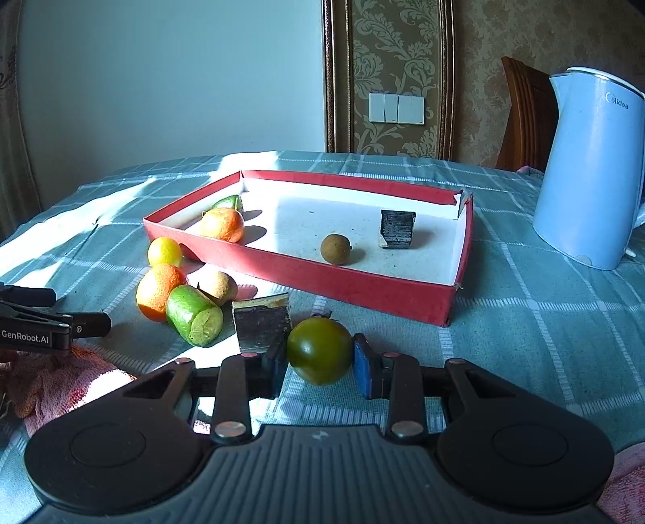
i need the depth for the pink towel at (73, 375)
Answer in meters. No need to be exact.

Roughly 0.13 m.

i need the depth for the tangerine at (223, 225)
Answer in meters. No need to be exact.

Roughly 0.27 m.

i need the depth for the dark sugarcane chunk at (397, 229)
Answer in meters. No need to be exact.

Roughly 0.26 m.

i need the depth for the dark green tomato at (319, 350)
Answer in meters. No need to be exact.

Roughly 0.12 m.

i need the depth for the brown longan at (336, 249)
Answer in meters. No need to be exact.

Roughly 0.25 m.

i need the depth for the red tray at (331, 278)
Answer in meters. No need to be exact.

Roughly 0.21 m.

